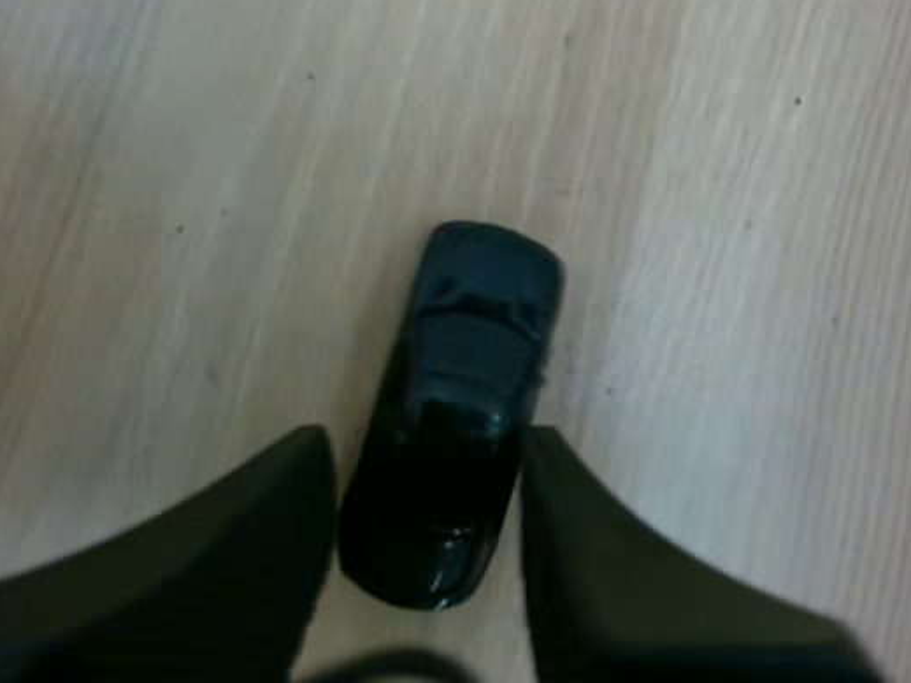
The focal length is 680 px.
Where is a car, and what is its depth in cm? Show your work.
Location: (466, 362)
Edge pixels: (394, 603), (512, 233)
Apparent size = sqrt((512 - 394)^2 + (603 - 233)^2) = 388 px
True size: about 6.8 cm
Distance = focal length * true size / apparent size = 680 * 6.8 / 388 = 11.9 cm
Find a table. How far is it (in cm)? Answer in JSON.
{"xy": [778, 104], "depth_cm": 14.7}
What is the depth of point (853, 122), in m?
0.15
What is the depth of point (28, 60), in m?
0.13
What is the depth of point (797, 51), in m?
0.15
